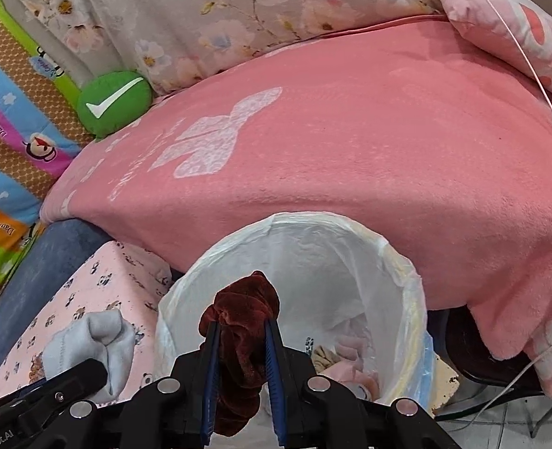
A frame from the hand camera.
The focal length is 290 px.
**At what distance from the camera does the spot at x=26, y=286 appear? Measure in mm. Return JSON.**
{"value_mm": 620}

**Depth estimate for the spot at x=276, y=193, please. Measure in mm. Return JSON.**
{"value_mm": 321}

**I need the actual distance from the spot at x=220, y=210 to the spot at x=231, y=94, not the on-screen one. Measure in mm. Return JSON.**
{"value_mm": 393}

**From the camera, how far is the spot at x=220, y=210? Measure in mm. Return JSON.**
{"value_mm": 374}

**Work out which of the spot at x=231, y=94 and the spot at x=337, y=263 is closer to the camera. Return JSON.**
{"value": "spot at x=337, y=263"}

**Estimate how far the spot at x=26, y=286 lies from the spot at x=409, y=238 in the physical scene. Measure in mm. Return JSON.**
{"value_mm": 973}

